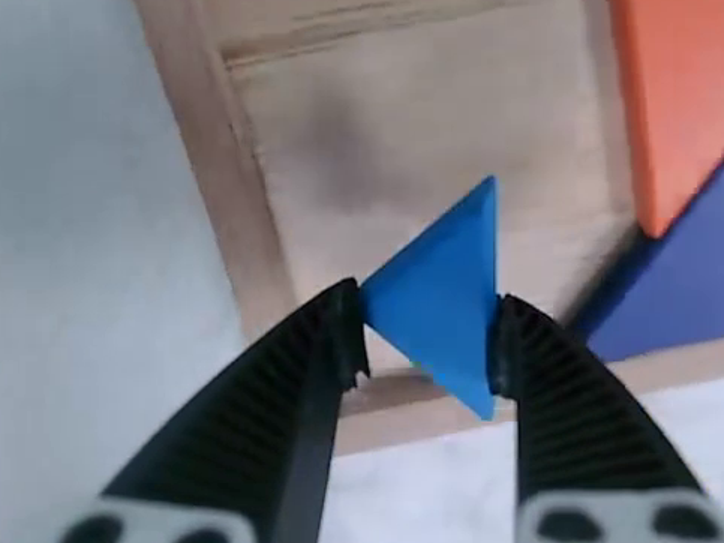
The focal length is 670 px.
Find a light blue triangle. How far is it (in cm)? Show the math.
Location: (430, 299)
Edge pixels: (363, 298), (495, 298)
Apparent span = 495 - 363 = 132 px
Physical span: about 2.3 cm
Distance from the camera = focal length * physical span / apparent span = 670 * 2.3 / 132 = 11.7 cm
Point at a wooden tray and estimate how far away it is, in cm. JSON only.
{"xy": [376, 30], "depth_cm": 12.6}
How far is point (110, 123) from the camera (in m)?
0.133
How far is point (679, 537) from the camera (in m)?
0.073
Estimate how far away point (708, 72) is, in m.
0.126
